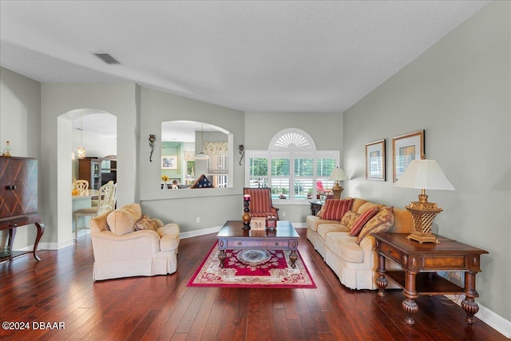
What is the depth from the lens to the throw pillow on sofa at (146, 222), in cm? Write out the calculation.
Edge pixels: (134, 224), (157, 224)
Actual size across the view ≈ 34.5 cm
Size in pixels = 157 − 134 = 23 px
Focal length ≈ 260 px
Distance = focal length × actual size ÷ size in pixels = 260 × 34.5 ÷ 23 = 390.0 cm
